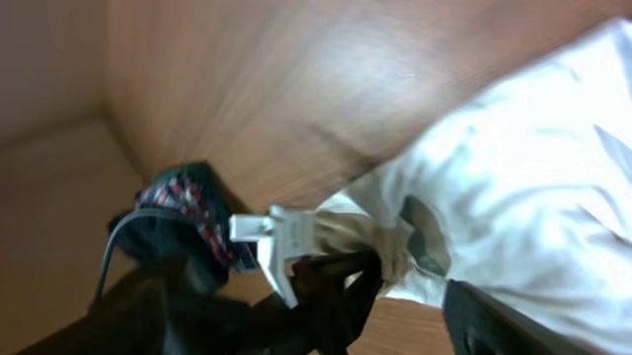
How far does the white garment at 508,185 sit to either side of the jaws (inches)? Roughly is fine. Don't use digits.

right by five inches

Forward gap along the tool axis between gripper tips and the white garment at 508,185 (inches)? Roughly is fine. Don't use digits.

four inches

